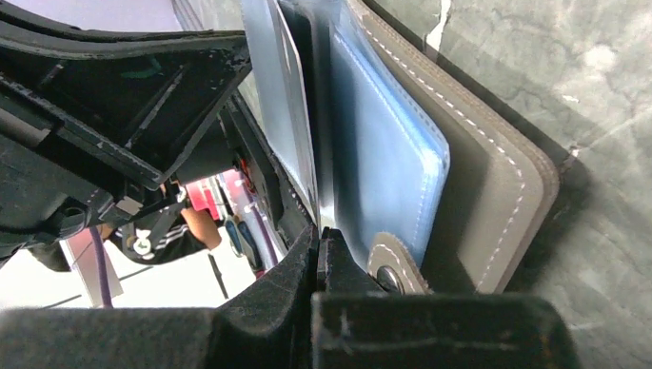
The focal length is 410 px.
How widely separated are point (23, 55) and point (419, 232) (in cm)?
16.7

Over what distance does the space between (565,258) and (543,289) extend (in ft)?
0.04

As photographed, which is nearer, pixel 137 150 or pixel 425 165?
pixel 425 165

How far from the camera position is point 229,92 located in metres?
0.21

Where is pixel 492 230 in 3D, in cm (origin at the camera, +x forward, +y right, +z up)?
(8.2, 3.4, -0.9)

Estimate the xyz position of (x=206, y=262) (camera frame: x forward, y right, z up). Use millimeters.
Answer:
(2990, -858, -563)

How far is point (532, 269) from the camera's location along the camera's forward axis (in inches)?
3.22

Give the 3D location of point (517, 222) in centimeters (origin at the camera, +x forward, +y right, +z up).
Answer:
(7.5, 3.5, -0.7)

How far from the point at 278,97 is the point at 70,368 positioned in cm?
14.0

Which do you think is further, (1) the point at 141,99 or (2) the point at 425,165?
(1) the point at 141,99

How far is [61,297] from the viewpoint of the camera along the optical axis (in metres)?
2.95

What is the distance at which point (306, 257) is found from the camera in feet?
0.37

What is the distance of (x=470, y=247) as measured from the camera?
9.1 centimetres

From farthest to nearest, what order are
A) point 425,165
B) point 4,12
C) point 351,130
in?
point 4,12, point 351,130, point 425,165

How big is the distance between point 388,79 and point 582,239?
50 millimetres

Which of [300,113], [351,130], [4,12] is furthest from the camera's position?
[4,12]

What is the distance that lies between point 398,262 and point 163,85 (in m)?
0.15

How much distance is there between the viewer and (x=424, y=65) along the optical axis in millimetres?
86

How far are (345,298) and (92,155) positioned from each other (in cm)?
18.0

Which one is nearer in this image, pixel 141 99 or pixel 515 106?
pixel 515 106

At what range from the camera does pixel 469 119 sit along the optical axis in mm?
78

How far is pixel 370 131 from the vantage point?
106mm

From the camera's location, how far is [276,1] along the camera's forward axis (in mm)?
132
